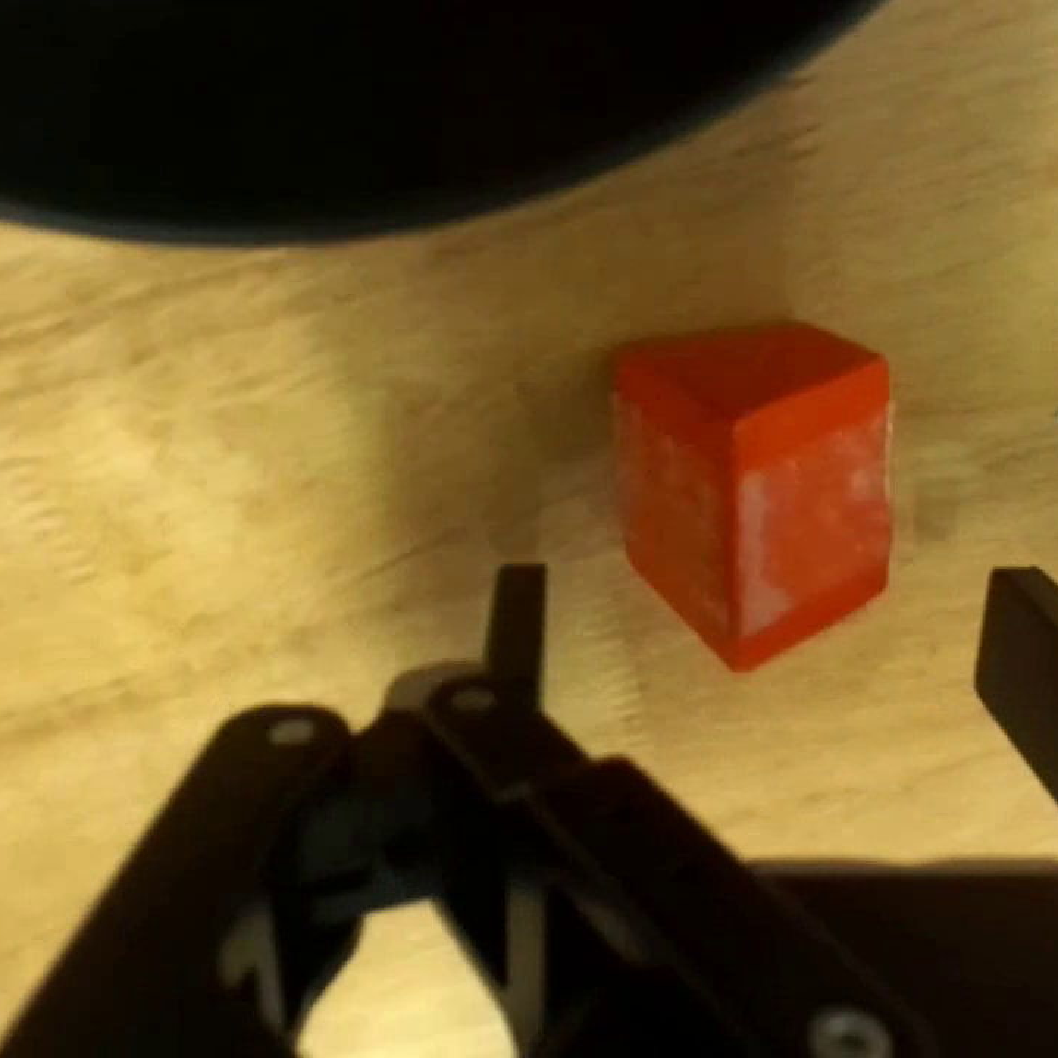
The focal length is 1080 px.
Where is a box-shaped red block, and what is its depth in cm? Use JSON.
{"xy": [750, 406], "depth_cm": 14.2}
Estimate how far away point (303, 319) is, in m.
0.164
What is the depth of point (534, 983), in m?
0.102
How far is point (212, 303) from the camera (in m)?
0.162
